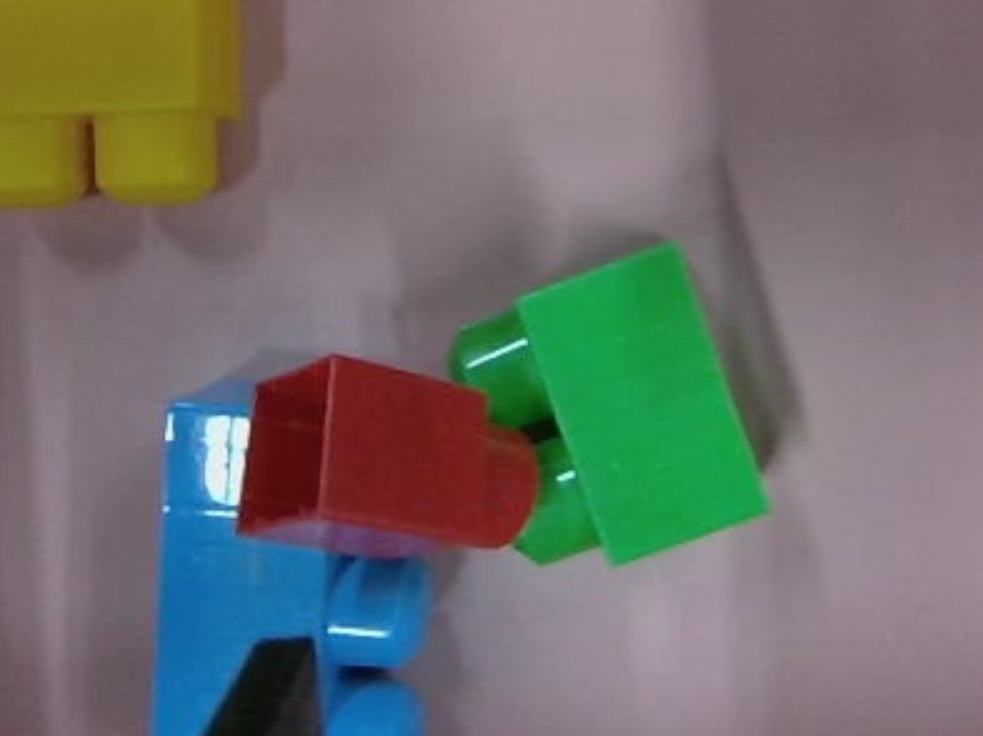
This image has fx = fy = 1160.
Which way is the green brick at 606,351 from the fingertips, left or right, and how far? Left 0.7cm.
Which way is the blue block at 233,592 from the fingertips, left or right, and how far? Left 9.0cm.
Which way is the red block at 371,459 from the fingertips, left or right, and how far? Left 5.0cm.
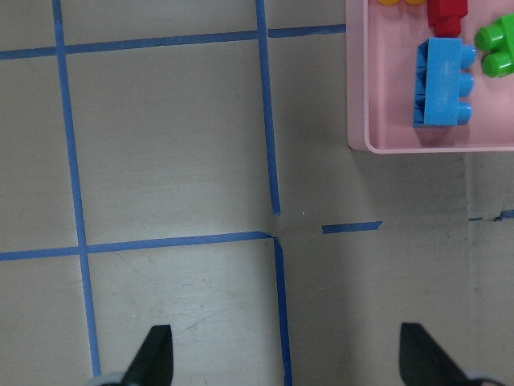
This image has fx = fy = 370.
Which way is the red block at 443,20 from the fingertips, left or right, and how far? Right 19.9cm.
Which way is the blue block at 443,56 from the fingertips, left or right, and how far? Right 19.4cm.
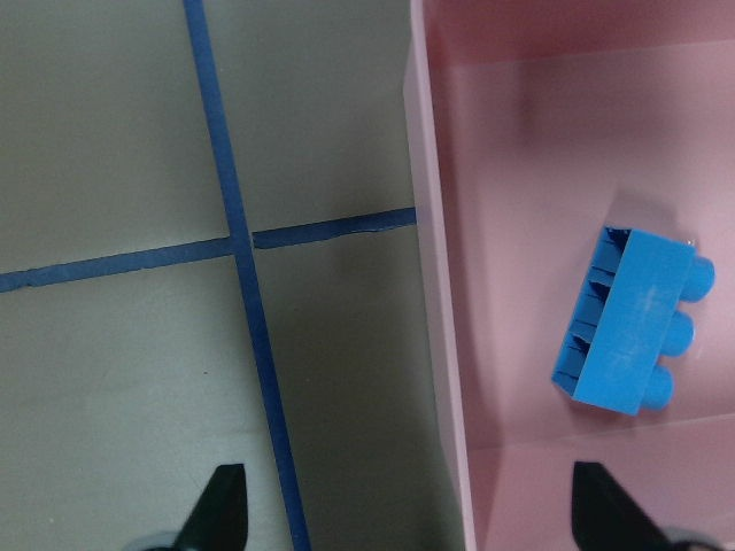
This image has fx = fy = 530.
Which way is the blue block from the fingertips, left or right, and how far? Right 12.5cm.
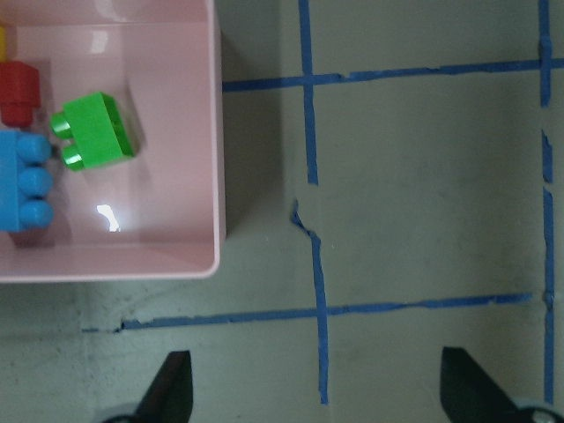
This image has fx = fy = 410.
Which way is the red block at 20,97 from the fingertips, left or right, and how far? Left 25.9cm.
